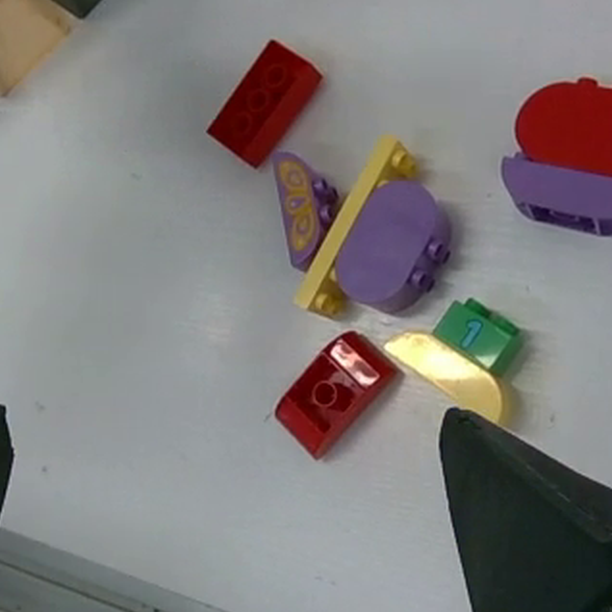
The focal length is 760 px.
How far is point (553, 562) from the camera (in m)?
0.094
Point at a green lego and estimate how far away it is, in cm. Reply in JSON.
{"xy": [480, 333], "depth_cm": 34.1}
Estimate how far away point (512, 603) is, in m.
0.109
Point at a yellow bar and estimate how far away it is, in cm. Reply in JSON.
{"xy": [318, 295], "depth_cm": 38.1}
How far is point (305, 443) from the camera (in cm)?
38.7
